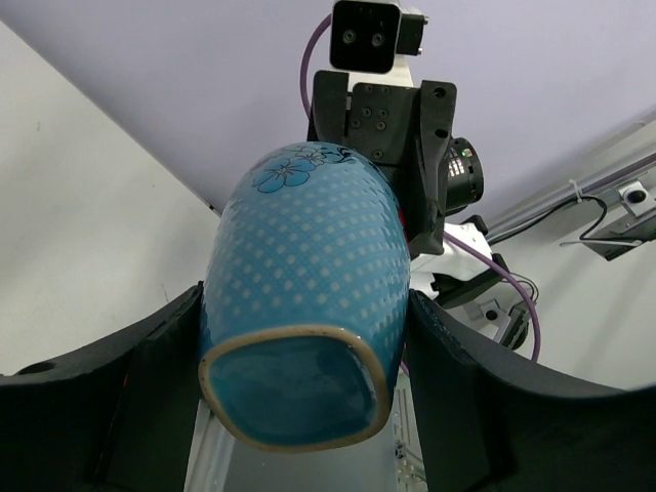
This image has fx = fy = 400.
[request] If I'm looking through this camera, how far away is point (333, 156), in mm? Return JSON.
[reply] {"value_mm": 157}
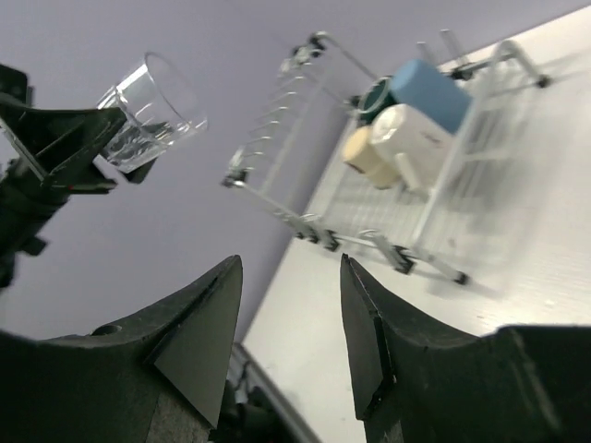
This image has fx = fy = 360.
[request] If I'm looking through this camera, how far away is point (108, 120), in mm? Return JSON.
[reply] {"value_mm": 304}
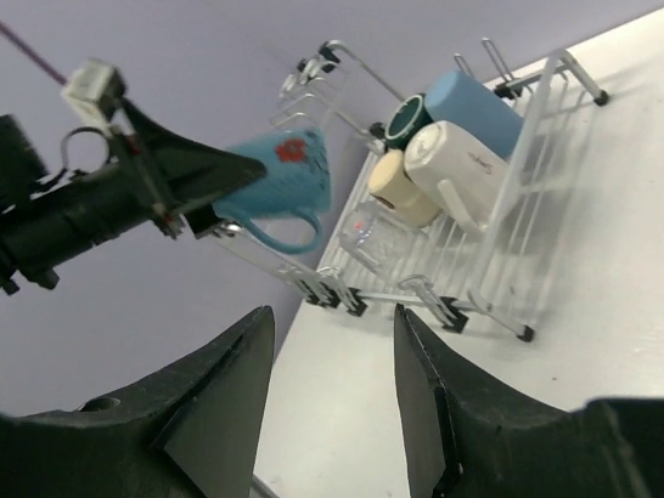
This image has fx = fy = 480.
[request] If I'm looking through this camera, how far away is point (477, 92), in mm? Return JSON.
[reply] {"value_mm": 528}
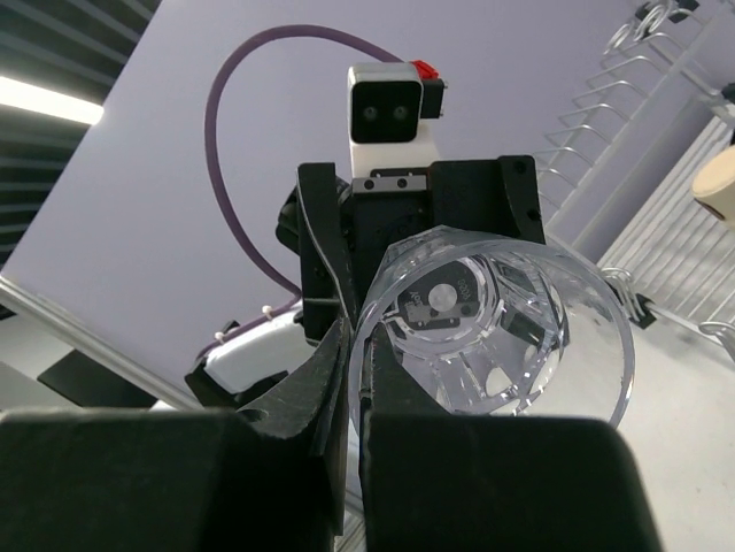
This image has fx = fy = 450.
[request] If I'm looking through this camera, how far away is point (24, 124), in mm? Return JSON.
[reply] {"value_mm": 2182}
